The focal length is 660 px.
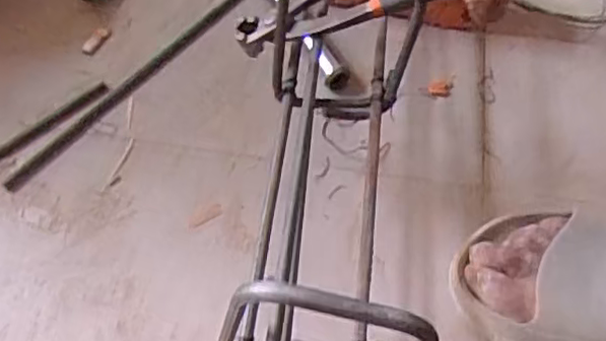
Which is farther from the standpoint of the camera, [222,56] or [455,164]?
[222,56]

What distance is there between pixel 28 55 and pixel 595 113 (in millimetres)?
516

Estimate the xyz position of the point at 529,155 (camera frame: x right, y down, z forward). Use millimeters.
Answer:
(193, -12, 562)

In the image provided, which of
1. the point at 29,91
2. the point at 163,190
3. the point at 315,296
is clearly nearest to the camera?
the point at 315,296

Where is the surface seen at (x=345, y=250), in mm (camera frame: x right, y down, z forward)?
(34, 63, 516)

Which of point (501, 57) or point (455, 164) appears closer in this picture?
point (455, 164)

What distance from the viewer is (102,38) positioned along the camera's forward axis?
1.992 feet

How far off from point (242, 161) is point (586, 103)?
316mm

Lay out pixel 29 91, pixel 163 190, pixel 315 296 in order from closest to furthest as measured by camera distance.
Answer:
pixel 315 296, pixel 163 190, pixel 29 91

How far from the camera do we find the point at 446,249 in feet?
1.659

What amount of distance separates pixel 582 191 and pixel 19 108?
1.579 ft

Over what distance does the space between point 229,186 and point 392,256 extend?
14.1 cm

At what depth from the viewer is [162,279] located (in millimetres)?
484

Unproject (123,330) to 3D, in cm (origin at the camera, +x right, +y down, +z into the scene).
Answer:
(-12.8, 11.4, 46.4)

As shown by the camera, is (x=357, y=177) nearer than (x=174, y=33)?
Yes

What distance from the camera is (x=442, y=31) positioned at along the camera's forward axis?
24.50 inches

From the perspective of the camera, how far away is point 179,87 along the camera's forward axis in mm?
581

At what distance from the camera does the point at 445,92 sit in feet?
1.938

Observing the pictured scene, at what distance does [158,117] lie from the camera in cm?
56.3

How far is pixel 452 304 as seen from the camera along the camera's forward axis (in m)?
0.475

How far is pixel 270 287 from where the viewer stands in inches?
10.17

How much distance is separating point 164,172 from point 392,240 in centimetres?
19.1

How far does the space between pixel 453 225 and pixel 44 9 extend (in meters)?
0.431
